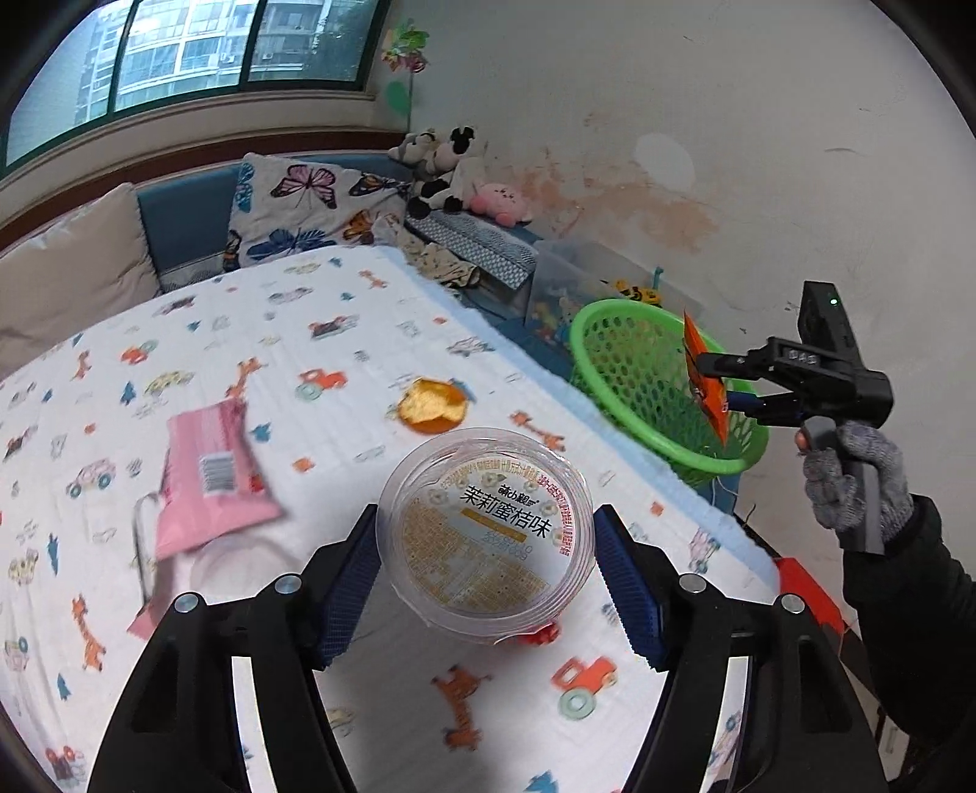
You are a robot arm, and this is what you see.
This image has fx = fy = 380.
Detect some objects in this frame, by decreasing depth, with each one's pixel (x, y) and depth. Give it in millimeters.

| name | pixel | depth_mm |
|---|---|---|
| cow plush toy | [450, 173] | 1109 |
| pink plush toy | [504, 204] | 1090 |
| clear plastic storage box | [571, 274] | 838 |
| butterfly print pillow | [282, 207] | 827 |
| green plastic basket | [629, 357] | 519 |
| crumpled gold wrapper | [428, 406] | 272 |
| pink snack bag | [213, 487] | 164 |

